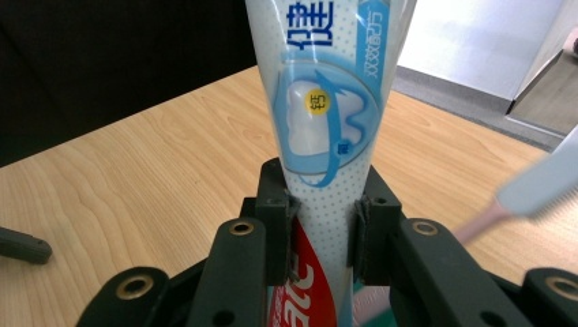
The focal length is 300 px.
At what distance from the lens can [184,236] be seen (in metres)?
0.255

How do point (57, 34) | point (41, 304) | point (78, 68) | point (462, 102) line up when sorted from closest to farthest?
point (41, 304) < point (57, 34) < point (78, 68) < point (462, 102)

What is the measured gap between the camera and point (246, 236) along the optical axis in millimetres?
68

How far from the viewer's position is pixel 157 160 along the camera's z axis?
0.334 metres

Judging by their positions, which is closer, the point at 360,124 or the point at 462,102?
the point at 360,124

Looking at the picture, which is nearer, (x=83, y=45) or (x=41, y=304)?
(x=41, y=304)

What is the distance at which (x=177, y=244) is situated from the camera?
24.9cm

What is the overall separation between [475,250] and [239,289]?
0.235 meters

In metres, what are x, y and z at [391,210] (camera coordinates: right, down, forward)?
(0.027, 0.012, 0.075)

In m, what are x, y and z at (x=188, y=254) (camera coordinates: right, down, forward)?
(-0.081, 0.074, 0.242)

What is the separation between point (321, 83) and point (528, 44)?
5.026ft

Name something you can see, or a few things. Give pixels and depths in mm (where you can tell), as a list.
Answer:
- tube (327, 116): 72 mm
- blurry toothbrush (525, 194)

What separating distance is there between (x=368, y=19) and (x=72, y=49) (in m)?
1.216

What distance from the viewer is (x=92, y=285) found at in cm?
22.7

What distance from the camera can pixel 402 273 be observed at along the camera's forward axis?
0.070 m

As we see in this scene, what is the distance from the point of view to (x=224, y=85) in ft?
1.497

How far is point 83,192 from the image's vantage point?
303mm
